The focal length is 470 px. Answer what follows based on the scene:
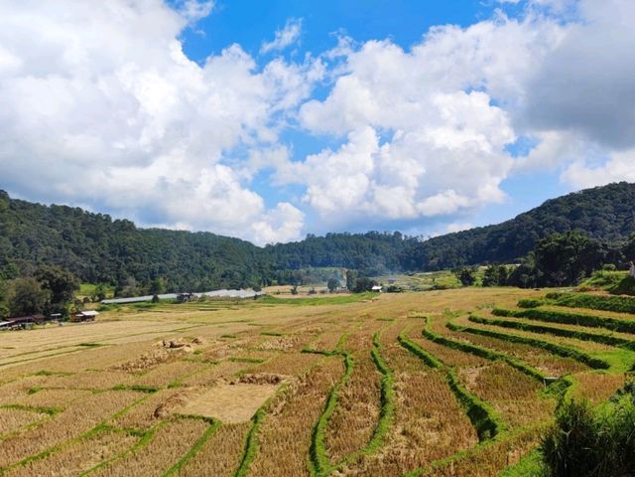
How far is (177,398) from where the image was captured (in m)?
20.7

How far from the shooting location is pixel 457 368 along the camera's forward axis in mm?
21594

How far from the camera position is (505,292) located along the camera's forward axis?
201ft

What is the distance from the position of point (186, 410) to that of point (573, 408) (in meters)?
15.3

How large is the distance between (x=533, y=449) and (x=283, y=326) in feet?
129

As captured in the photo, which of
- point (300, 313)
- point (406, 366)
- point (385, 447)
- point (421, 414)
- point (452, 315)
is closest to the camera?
point (385, 447)

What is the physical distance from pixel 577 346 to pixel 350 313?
3600cm

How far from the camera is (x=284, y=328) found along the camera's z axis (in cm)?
4681

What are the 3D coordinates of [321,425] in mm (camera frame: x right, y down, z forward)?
(152, 6357, 15812)

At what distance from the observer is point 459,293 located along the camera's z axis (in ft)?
232

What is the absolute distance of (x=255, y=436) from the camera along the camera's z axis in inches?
614

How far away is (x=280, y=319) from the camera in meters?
60.1

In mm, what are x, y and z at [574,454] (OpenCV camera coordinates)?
(4964, 4161, 8969)

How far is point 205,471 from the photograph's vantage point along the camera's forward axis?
1338 centimetres

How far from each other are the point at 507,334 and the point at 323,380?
11.7 m

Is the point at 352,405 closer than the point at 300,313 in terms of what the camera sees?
Yes

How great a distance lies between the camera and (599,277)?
140ft

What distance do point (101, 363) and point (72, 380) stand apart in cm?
535

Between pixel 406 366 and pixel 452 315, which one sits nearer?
pixel 406 366

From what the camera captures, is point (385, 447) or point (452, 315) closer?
point (385, 447)

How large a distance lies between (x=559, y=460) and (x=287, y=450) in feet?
26.3

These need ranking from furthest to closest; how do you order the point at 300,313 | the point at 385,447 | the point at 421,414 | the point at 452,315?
the point at 300,313
the point at 452,315
the point at 421,414
the point at 385,447

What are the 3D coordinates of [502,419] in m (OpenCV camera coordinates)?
(5.66, 5.54, 14.23)
